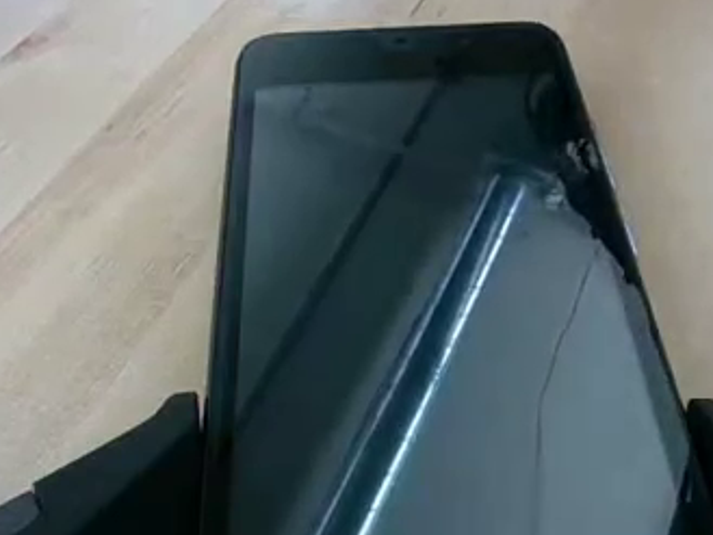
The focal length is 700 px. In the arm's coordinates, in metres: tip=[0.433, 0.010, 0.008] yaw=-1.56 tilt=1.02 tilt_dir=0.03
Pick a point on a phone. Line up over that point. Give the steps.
Phone: pixel (447, 494)
Spot straight below the gripper: (452, 433)
Gap right in the image ≈ -0.002 m
Gap up in the image ≈ -0.017 m
Image right, in the arm's axes = (cos(yaw), sin(yaw)) = (cos(-1.56), sin(-1.56)) = (0.011, -1.000)
Image up, in the arm's axes = (-sin(yaw), cos(yaw)) = (1.000, 0.011)
Move = gap right × image right + gap up × image up = -0.002 × (0.011, -1.000) + (-0.017) × (1.000, 0.011) = (-0.017, 0.002) m
Goal = tip + move = (0.433, 0.010) + (-0.017, 0.002) = (0.416, 0.012) m
Distance to move = √((-0.017)² + 0.002²) = 0.017 m
Lined up already (within 0.02 m)? 0.017 < 0.02, so yes
